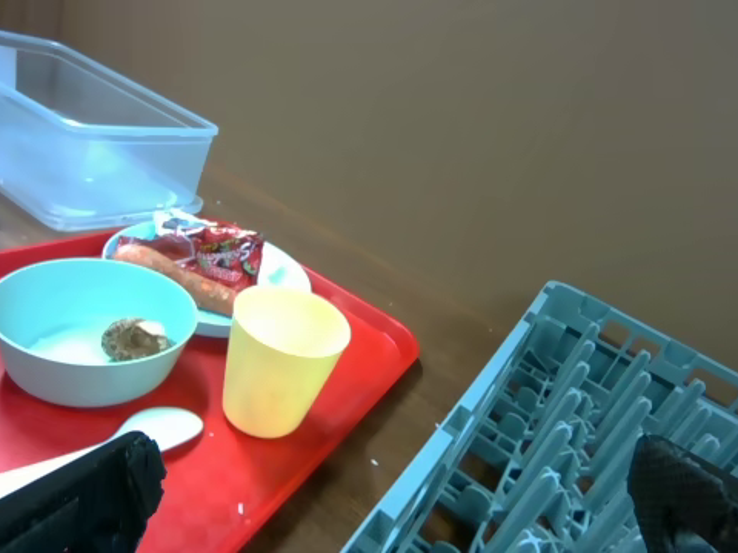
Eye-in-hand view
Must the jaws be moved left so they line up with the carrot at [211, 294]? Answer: Yes
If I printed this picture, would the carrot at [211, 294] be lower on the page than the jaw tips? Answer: No
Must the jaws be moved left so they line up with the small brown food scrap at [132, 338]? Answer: Yes
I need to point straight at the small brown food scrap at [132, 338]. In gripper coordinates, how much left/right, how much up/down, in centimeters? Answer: left: 17 / down: 10
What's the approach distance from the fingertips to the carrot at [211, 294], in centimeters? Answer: 30
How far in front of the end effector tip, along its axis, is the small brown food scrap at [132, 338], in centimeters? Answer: 21
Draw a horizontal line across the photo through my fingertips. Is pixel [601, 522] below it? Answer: Yes
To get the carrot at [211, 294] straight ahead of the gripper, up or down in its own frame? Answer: down
